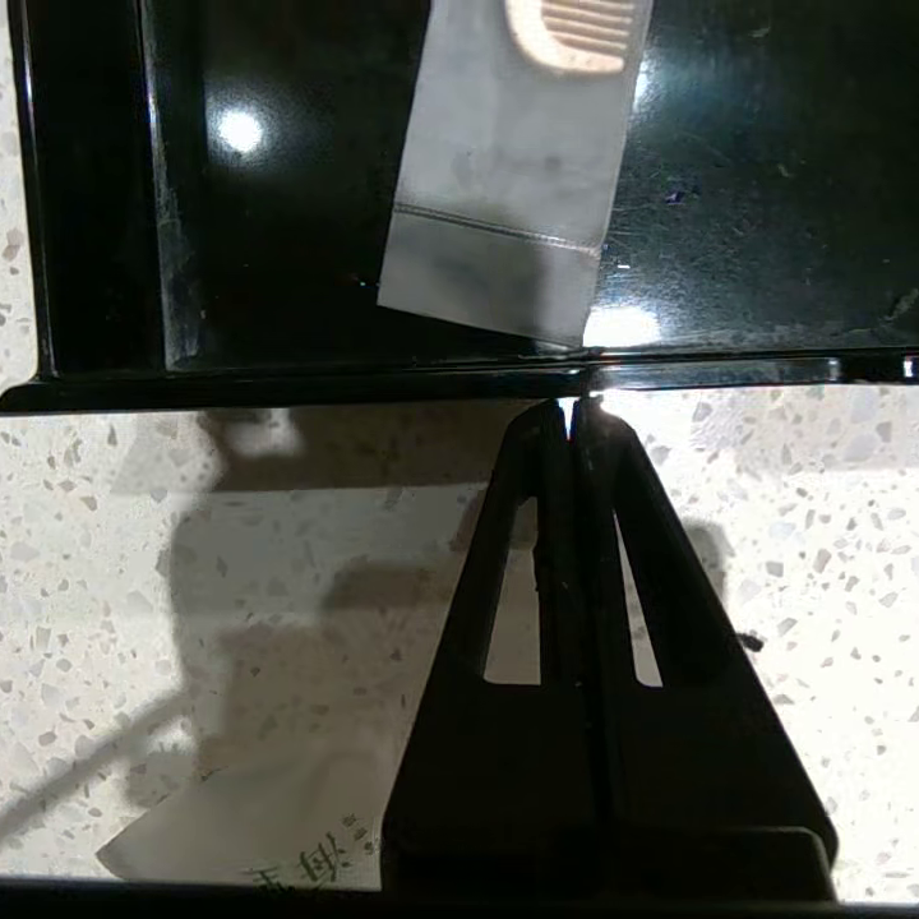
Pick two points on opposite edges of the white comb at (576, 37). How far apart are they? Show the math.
Actual size ≈ 2.1 cm
Opposite edges: (513, 37), (631, 37)
Size in the image = 631 - 513 = 118 px
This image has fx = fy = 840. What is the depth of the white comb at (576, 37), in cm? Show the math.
Distance = focal length × actual size / size in the image = 840 × 2.1 / 118 = 14.9 cm
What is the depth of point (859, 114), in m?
0.16
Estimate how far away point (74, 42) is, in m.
0.14
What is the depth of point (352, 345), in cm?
16.5
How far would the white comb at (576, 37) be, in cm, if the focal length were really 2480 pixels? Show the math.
Distance = focal length × actual size / size in the image = 2480 × 2.1 / 118 = 44.1 cm
